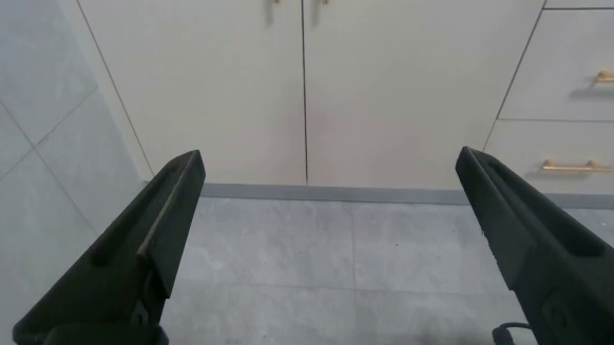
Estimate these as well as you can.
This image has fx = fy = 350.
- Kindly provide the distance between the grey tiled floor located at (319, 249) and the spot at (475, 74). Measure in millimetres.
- 557 mm
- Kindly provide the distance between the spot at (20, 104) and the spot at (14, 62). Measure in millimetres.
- 67 mm
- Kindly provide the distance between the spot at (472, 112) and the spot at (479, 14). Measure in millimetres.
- 212 mm
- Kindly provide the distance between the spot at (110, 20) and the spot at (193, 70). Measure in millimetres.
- 173 mm
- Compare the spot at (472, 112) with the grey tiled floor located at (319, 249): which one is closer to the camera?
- the spot at (472, 112)
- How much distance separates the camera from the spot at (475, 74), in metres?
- 0.680 m
